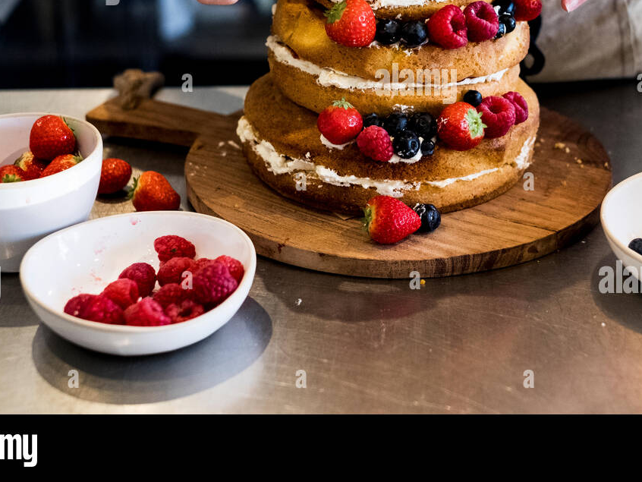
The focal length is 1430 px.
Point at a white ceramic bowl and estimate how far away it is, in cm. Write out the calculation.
Pixel: (110, 258)
Edge pixels: (23, 288), (254, 262)
Size in pixels = √((254 − 23)² + (288 − 262)²) = 232 px
Actual size ≈ 15.3 cm
Distance from the camera = focal length × actual size / size in pixels = 1430 × 15.3 / 232 = 94.3 cm
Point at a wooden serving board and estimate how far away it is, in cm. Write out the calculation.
Pixel: (340, 237)
Edge pixels: (87, 119), (596, 222)
Size in pixels = √((596 − 87)² + (222 − 119)²) = 519 px
Actual size ≈ 37.9 cm
Distance from the camera = focal length × actual size / size in pixels = 1430 × 37.9 / 519 = 104.4 cm
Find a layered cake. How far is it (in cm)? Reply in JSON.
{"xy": [394, 47], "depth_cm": 101.3}
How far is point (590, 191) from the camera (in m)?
1.070
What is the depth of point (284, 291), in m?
0.974
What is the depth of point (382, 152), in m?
1.002
